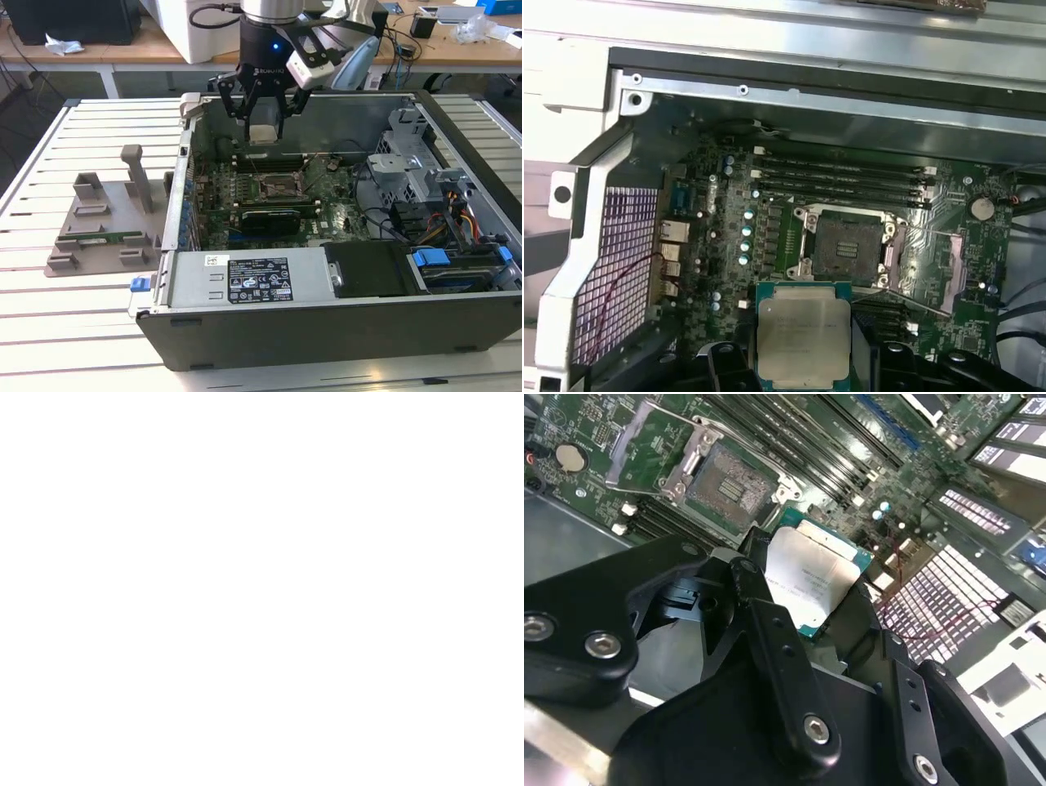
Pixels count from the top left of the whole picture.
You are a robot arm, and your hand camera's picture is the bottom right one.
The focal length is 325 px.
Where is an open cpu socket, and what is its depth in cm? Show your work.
Position in the image: (729, 485)
Opposite edges: (619, 436), (782, 504)
Span in the image = sqrt((782 - 619)^2 + (504 - 436)^2) = 177 px
True span: about 13.1 cm
Depth = focal length * true span / span in the image = 325 * 13.1 / 177 = 24.1 cm
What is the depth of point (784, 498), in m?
0.27
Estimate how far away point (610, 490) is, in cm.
26.6
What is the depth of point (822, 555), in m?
0.14
